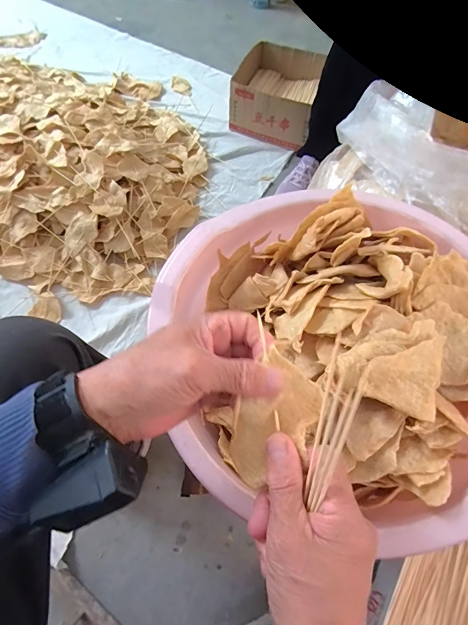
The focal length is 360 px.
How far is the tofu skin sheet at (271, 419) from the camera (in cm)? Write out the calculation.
Edges: (290, 361), (254, 490)
True size: about 9.3 cm
Size in the image = sqrt((290 - 254)^2 + (490 - 361)^2) = 134 px
Distance = focal length * true size / size in the image = 360 * 9.3 / 134 = 25.0 cm
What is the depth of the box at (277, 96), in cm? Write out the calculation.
Edges: (284, 46), (261, 141)
True size: about 29.8 cm
Size in the image = sqrt((284 - 261)^2 + (141 - 46)^2) = 98 px
Distance = focal length * true size / size in the image = 360 * 29.8 / 98 = 109.5 cm
